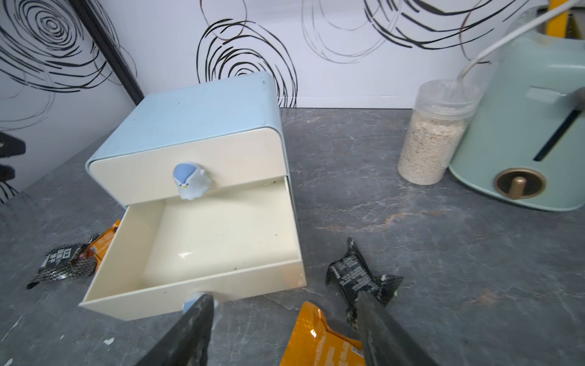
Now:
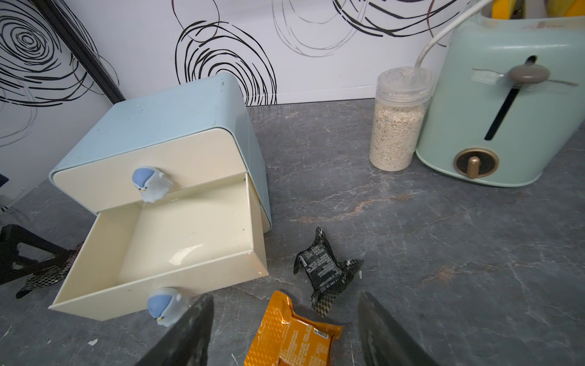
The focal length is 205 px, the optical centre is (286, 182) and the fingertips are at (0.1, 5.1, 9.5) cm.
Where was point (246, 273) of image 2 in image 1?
[285, 282]
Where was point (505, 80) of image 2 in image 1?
[568, 100]
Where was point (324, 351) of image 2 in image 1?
out of view
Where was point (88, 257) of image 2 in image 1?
[117, 253]
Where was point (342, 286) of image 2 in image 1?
[380, 303]
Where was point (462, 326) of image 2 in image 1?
[510, 356]
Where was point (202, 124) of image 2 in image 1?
[251, 123]
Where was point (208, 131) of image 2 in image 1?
[258, 130]
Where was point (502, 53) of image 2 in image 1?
[565, 72]
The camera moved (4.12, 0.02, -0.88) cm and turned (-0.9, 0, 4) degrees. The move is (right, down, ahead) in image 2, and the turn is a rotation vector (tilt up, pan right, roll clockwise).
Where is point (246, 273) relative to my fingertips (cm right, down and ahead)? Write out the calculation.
Match in image 1: (285, 282)
Lens distortion: small
Without the rotation = (285, 282) rotated by (0.9, 0, -4) degrees = (292, 278)
Disparity in x = 292 - 246 = 46 px
Pixels from centre = 292 - 286 = 6 px
Depth = (focal length · move right - pixels from centre · move ahead) / disparity = (205 · 4.12 - 6 · (-0.88)) / 46 = (844.6 - (-5.28)) / 46 = 849.88 / 46 = 18.5 cm
Right of the camera ≈ -3.6 cm
Down from the camera ≈ 7.7 cm
Offset = (right, down, depth) - fingertips = (-3.6, 7.7, 18.5) - (0.1, 5.1, 9.5) = (-3.7, 2.6, 9.0) cm
Between the fingers? no
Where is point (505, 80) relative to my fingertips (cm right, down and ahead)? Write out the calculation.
Match in image 1: (568, 100)
Lens distortion: small
Without the rotation = (568, 100) rotated by (0.9, 0, -4) degrees = (563, 77)
Disparity in x = 563 - 505 = 58 px
Pixels from centre = 563 - 286 = 277 px
Depth = (focal length · move right - pixels from centre · move ahead) / disparity = (205 · 4.12 - 277 · (-0.88)) / 58 = (844.6 - (-243.76)) / 58 = 1088.36 / 58 = 18.8 cm
Right of the camera ≈ 20.2 cm
Down from the camera ≈ -8.7 cm
Offset = (right, down, depth) - fingertips = (20.2, -8.7, 18.8) - (0.1, 5.1, 9.5) = (20.1, -13.8, 9.3) cm
Between the fingers? no
